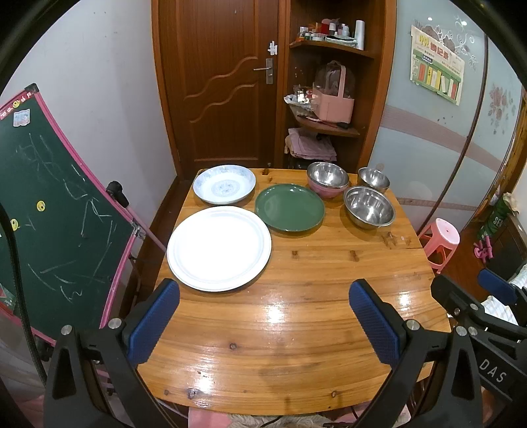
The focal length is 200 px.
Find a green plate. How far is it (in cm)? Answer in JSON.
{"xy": [286, 207], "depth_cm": 52.0}
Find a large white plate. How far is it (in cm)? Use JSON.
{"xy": [218, 249], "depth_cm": 43.6}
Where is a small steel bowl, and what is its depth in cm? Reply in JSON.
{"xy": [370, 210], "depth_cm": 50.8}
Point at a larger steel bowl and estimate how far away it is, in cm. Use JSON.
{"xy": [326, 174], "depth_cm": 56.2}
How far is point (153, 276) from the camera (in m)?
1.084
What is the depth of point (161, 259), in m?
1.164
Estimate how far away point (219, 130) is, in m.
1.426
